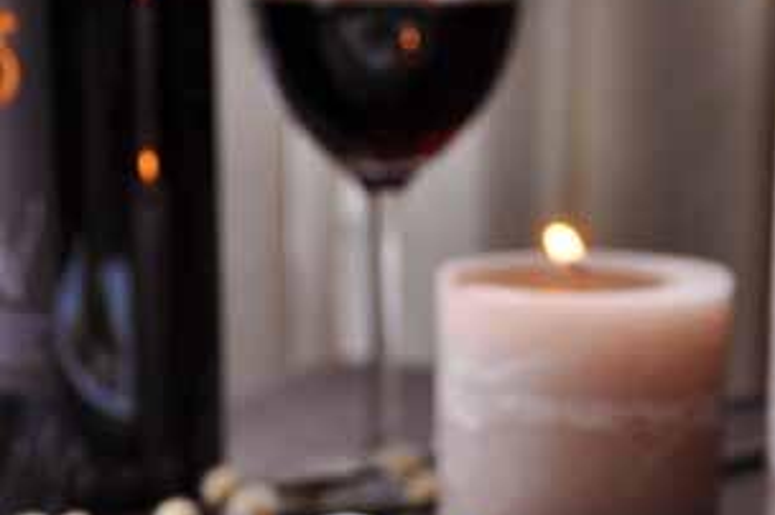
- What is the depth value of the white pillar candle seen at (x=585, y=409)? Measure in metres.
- I'd estimate 0.821m.
